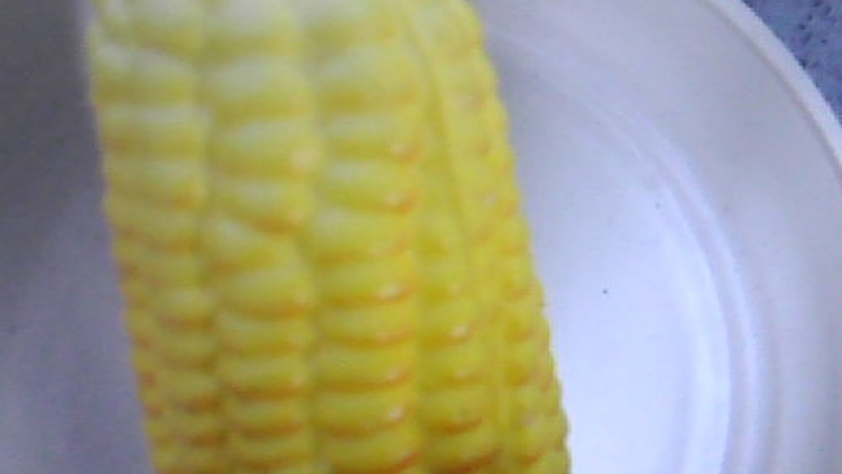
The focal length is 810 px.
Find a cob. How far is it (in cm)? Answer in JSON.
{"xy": [347, 389], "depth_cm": 7.5}
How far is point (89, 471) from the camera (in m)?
0.156
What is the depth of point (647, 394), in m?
0.158
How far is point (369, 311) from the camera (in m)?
0.074
